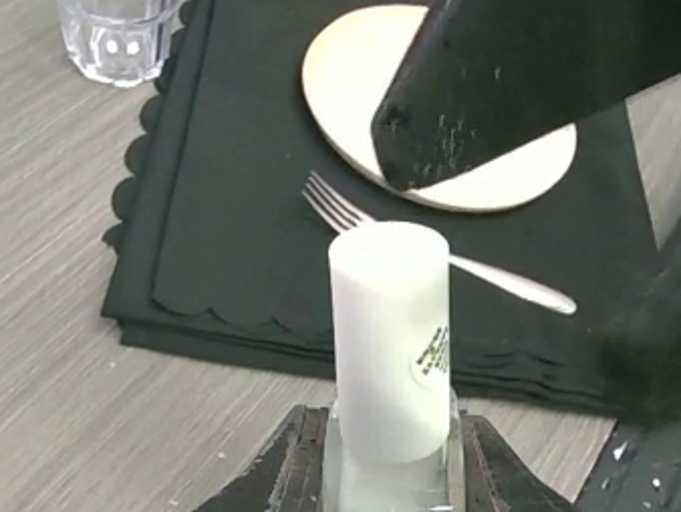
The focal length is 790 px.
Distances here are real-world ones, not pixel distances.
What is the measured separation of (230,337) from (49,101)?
0.213 m

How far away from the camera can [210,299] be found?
17.82 inches

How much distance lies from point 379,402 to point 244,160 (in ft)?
1.428

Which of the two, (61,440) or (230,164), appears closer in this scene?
(61,440)

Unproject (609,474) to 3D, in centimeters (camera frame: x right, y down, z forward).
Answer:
(15.9, 12.9, 44.8)

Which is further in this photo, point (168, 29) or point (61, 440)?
point (168, 29)

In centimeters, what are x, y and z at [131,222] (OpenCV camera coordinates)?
(-12.1, -1.8, 47.9)

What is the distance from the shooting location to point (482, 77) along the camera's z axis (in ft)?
0.386

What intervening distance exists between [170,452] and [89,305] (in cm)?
10.0

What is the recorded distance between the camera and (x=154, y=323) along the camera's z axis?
0.437 metres

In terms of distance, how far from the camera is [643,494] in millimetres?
442

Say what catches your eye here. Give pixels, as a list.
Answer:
- small clear bottle (393, 426)

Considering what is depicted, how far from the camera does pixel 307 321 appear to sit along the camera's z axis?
459 mm

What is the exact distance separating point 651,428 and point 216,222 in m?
0.297

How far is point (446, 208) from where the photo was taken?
0.535 metres

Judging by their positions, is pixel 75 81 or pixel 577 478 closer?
pixel 577 478

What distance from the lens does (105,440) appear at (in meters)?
0.405

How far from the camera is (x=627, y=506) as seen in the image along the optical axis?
43.6 centimetres
